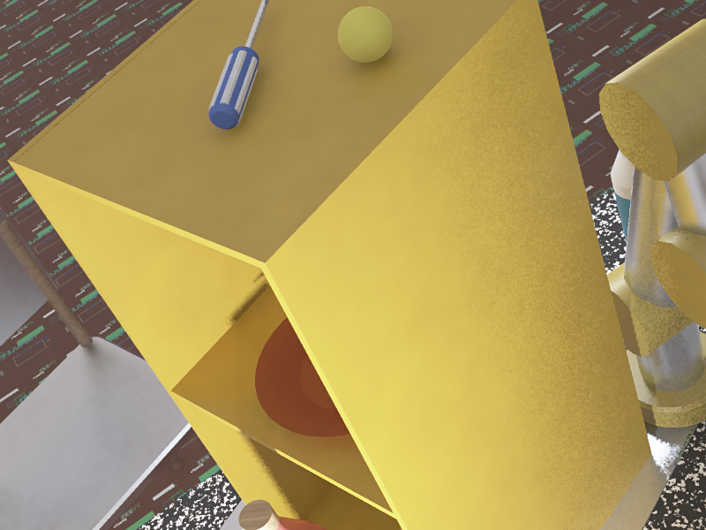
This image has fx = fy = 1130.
Input: hey which is further back, the spot at (13, 488) or the screwdriver @ (236, 79)
Output: The spot at (13, 488).
Input: Between the ball @ (364, 34) and the spot at (566, 483), which is further from where the shot was taken?
Output: The spot at (566, 483).
Input: Need the closer of the spot at (276, 28) and the spot at (629, 462) to the camera.
Output: The spot at (276, 28).
Input: What depth does the camera see the spot at (605, 312) at?
Output: 105.5 cm.
Input: In this picture, how far from the camera is the spot at (221, 153)?
Output: 81.0 cm.
